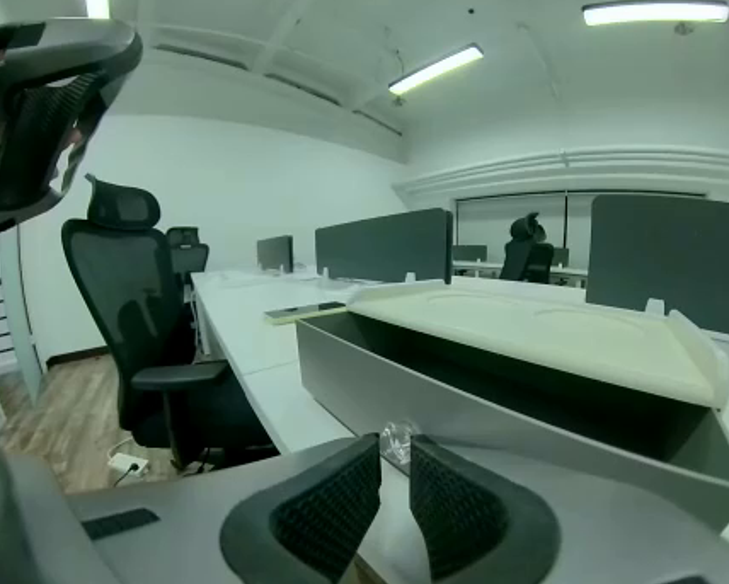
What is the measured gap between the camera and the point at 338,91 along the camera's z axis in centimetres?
342.6

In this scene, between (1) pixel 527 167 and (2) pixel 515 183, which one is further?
(2) pixel 515 183

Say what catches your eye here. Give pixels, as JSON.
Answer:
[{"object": "small clear knob", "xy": [394, 446]}]

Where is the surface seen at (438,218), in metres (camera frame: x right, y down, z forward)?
(0.209, -0.212, 0.706)

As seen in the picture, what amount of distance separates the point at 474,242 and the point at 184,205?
4094mm

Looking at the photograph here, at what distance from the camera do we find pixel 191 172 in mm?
2568

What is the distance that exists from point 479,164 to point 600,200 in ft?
10.452

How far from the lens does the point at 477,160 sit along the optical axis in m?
3.363

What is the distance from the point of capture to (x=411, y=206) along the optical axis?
4.535 meters

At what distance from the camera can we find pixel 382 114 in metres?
4.011

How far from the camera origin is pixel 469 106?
328.3cm

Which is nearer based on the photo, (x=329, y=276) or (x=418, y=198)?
(x=329, y=276)

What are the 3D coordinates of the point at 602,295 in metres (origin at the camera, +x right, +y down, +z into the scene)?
(0.466, 0.000, 0.386)

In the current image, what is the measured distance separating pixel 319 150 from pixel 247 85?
130.5 cm

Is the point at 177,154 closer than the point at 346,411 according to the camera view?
No

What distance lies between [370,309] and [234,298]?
24.98 inches

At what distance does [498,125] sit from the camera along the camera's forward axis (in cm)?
301.0

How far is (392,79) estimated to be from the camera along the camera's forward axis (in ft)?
9.728
